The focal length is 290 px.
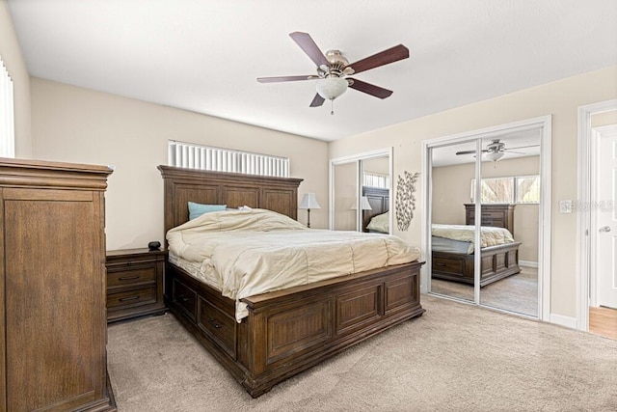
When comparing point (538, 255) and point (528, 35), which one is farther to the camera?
point (538, 255)

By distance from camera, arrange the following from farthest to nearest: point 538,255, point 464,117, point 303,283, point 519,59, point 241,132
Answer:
point 241,132 → point 464,117 → point 538,255 → point 519,59 → point 303,283

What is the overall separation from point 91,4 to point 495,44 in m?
3.10

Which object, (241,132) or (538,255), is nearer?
(538,255)

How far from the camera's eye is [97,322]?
1.52 metres

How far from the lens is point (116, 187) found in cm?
358

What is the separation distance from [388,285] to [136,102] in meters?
3.81

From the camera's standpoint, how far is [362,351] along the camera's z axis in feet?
8.17

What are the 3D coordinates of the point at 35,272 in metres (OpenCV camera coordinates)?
(-1.29, 0.31, 1.36)

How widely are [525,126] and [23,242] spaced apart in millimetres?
4528

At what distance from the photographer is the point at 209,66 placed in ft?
9.28

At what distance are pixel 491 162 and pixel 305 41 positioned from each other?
10.1 feet

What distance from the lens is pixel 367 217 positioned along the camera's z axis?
211 inches

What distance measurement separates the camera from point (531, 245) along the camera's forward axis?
3443mm

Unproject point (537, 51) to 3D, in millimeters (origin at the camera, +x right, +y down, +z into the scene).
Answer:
(2024, -1363, 2551)

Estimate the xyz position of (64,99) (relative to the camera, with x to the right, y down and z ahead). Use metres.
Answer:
(-2.77, -1.20, 3.27)

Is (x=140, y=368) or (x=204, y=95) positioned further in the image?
(x=204, y=95)

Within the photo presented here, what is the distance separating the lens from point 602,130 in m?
3.61

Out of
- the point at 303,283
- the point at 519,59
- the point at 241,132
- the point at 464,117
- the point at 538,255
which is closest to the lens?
the point at 303,283

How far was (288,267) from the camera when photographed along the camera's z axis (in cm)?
217

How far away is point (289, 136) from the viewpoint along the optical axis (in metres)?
5.40

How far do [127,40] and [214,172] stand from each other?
2.02 metres

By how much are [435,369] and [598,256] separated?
3.18 meters
